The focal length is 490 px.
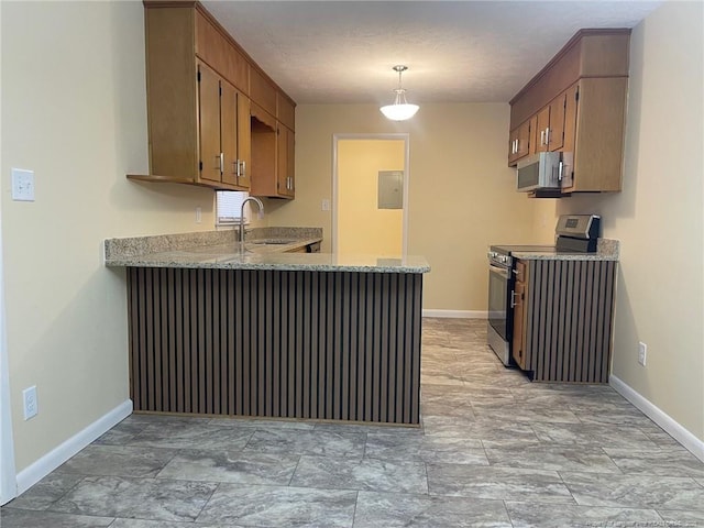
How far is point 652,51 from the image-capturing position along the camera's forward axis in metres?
2.82

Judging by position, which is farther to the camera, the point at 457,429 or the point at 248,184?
the point at 248,184

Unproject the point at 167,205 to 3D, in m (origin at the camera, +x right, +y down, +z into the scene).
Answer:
(-1.17, -0.37, 3.08)

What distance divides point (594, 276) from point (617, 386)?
719 mm

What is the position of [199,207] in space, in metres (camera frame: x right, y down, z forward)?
(-1.13, -0.42, 3.61)

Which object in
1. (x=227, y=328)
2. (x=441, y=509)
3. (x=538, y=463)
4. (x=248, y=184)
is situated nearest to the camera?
(x=441, y=509)

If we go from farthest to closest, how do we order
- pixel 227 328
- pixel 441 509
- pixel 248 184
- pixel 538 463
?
pixel 248 184, pixel 227 328, pixel 538 463, pixel 441 509

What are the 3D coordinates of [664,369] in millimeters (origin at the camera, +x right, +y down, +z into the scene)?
(1677, 563, 2609)

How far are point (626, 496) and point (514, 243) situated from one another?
11.7ft

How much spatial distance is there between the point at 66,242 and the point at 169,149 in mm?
898

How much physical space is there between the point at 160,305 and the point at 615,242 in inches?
112

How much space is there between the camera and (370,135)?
5.22 metres

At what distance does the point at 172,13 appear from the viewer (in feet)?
9.00

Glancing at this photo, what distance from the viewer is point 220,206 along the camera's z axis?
4.04 meters

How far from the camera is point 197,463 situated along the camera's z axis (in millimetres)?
2160

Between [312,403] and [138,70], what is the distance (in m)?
2.07

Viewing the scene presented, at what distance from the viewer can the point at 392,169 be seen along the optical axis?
21.3 feet

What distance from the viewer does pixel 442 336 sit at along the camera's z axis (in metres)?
4.61

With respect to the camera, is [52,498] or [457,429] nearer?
[52,498]

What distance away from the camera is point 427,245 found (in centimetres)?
534

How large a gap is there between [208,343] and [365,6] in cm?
209

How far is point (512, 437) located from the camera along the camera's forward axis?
96.8 inches

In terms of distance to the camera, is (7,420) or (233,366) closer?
(7,420)
